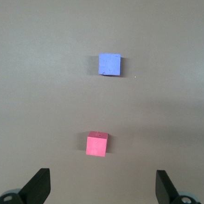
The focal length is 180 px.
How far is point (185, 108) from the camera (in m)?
0.58
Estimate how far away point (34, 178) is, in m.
0.13
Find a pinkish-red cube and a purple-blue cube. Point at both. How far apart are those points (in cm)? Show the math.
Pinkish-red cube: pixel (97, 143), depth ~ 55.4 cm
Purple-blue cube: pixel (109, 64), depth ~ 51.0 cm
Gap in the image plane ~ 23.7 cm
Depth gap = 55.4 - 51.0 = 4.4 cm
Straight-line distance = sqrt(gap in the image plane**2 + depth gap**2) = sqrt(23.7**2 + 4.4**2) = 24.1 cm
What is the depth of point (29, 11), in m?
0.54
